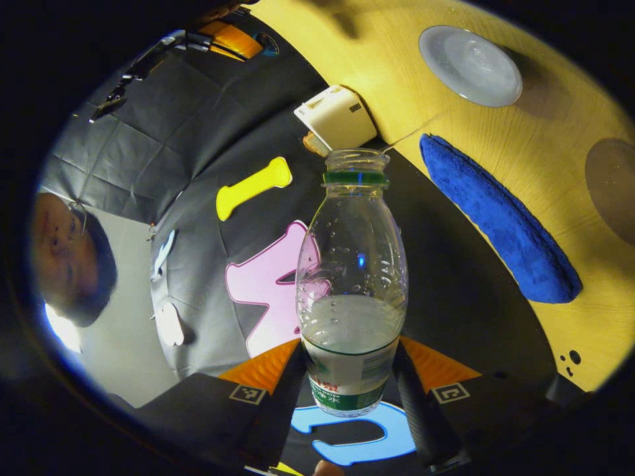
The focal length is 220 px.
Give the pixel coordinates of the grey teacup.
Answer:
(469, 67)

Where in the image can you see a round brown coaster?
[624, 192]

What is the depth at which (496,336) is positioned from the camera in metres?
0.238

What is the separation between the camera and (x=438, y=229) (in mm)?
370

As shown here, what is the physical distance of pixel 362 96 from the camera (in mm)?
409

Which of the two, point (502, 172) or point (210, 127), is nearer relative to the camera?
point (502, 172)

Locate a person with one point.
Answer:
(69, 254)

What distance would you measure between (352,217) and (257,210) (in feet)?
1.788

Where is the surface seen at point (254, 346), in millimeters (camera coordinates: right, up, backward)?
(-153, -281, -415)

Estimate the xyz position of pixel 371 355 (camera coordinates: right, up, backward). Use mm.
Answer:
(25, -67, -88)

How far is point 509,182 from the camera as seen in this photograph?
19.0cm

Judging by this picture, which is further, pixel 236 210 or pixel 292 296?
pixel 236 210

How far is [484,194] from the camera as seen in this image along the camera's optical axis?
0.808ft

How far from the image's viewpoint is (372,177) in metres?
0.087

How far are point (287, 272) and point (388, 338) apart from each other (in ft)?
1.241

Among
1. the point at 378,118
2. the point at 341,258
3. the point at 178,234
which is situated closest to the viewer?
the point at 341,258

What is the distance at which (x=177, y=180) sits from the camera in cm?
88.9

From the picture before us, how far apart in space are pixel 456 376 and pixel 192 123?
1.046 meters

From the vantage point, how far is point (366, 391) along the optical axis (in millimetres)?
96

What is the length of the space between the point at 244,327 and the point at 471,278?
1.684 feet
